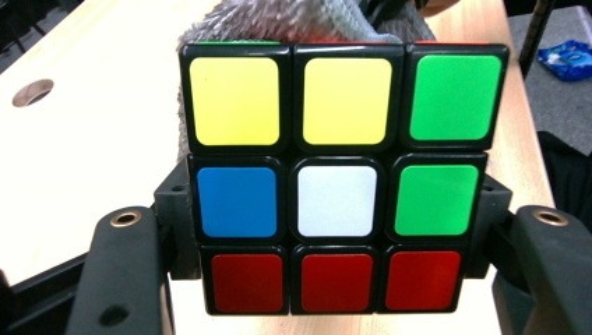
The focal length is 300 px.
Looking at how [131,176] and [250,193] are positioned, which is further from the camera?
[131,176]

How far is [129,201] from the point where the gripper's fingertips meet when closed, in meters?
0.198

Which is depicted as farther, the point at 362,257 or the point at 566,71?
the point at 566,71

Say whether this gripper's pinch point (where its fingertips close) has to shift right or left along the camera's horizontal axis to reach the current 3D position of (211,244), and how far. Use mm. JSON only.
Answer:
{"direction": "left", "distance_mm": 31}

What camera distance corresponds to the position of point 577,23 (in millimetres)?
1218

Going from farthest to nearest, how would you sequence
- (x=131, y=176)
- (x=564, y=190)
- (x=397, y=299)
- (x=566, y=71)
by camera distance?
(x=566, y=71)
(x=564, y=190)
(x=131, y=176)
(x=397, y=299)

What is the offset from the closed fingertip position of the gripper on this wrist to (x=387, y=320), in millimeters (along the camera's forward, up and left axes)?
(57, -84, -41)

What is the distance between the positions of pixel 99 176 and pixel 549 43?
5.137 feet

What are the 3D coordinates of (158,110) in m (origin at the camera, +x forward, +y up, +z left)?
(0.305, 0.057, 0.139)

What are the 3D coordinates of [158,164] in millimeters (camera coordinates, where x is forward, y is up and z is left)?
(263, 3, 120)

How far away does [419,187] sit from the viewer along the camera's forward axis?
0.233 feet

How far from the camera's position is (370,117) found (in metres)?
0.066

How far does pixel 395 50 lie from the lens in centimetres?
6.1

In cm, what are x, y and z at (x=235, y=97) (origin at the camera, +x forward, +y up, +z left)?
(6.4, 1.5, 1.3)

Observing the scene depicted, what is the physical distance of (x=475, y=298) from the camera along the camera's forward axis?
0.551 ft

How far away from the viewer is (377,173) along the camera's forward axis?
0.230 ft

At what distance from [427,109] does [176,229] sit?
0.221 ft

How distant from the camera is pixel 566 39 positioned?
1.176 m

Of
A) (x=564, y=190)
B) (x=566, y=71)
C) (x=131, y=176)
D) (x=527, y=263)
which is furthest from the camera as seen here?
(x=566, y=71)

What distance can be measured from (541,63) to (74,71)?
4.708 ft

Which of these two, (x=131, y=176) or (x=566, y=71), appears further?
(x=566, y=71)

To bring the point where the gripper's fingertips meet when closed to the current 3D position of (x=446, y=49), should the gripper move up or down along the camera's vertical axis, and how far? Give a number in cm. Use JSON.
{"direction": "up", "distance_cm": 2.6}

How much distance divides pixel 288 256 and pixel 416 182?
0.037m

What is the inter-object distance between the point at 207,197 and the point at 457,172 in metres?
0.059

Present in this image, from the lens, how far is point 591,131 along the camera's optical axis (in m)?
0.935

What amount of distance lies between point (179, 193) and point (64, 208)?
0.789ft

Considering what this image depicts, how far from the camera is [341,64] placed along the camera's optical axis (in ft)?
0.204
